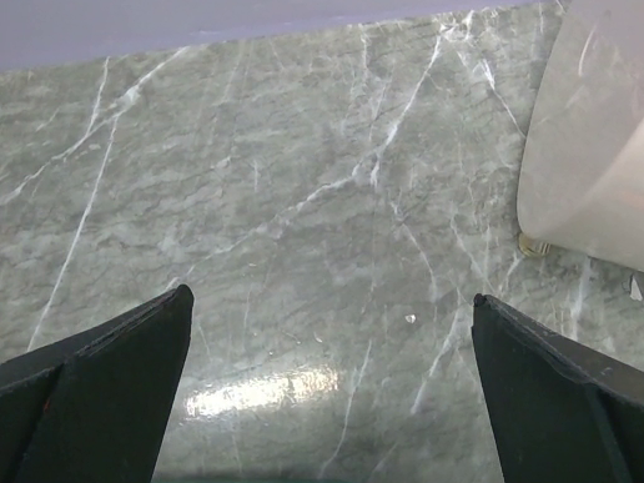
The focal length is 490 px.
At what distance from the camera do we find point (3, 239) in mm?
383

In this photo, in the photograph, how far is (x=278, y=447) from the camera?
0.33 meters

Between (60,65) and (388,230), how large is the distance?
0.32 m

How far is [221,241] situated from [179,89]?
0.477 feet

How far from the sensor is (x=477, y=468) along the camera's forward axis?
0.32 metres

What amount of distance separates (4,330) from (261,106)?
0.844ft

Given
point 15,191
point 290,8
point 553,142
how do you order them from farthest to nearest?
1. point 290,8
2. point 15,191
3. point 553,142

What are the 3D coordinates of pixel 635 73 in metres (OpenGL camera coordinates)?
(0.138, 0.074, -0.206)

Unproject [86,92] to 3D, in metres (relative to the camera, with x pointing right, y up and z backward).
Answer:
(-0.199, 0.126, -0.425)

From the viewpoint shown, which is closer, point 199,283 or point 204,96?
point 199,283

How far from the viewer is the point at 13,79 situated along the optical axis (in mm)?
431

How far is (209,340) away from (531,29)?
394mm

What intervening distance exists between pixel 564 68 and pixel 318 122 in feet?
0.63

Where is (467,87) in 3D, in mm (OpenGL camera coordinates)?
(128, 135, -422)

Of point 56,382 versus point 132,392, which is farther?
point 132,392

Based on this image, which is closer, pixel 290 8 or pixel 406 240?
pixel 406 240

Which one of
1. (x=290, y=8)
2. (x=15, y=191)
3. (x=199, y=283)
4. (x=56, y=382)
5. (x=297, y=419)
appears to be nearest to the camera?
(x=56, y=382)

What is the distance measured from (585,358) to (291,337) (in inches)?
10.94

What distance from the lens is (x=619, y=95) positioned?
218 mm

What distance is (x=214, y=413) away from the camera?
33.9cm

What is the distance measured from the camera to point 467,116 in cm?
41.2

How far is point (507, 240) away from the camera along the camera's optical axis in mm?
376

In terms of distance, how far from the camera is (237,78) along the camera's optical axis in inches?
16.84
